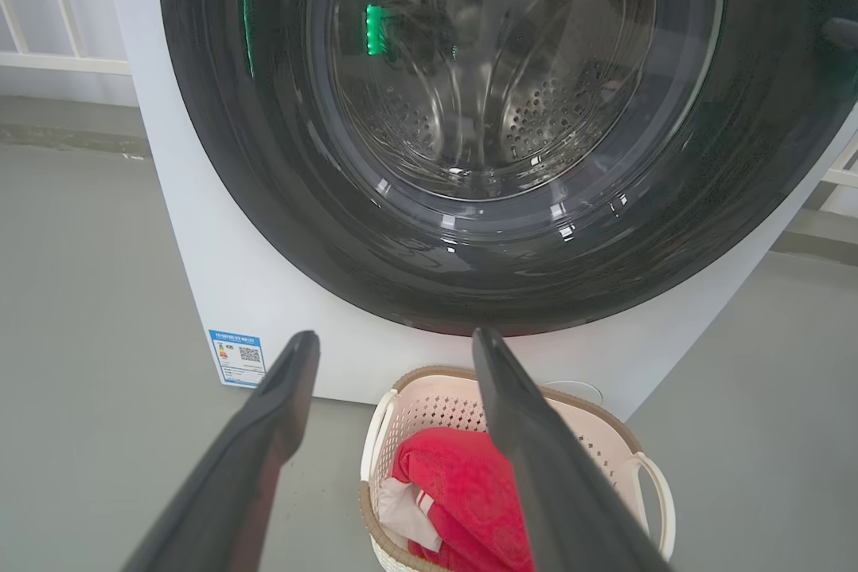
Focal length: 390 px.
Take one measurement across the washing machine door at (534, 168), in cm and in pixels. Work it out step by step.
Actual size ≈ 45.5 cm
Endpoints: (214, 168), (809, 168)
Apparent size = 809 − 214 = 595 px
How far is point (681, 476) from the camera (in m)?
0.530
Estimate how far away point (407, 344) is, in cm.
47.3
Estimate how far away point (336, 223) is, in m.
0.357
